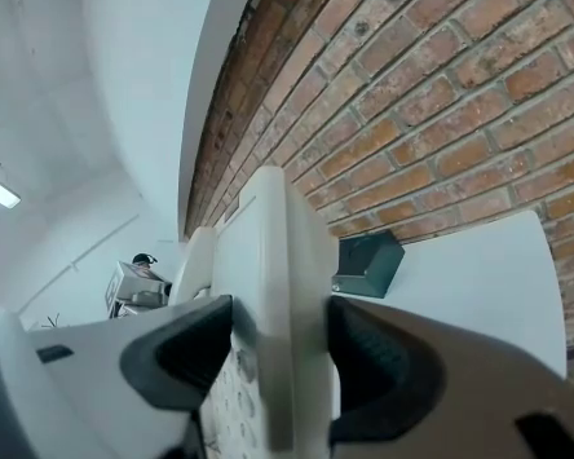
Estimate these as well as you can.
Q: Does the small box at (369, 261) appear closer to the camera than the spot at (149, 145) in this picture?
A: Yes
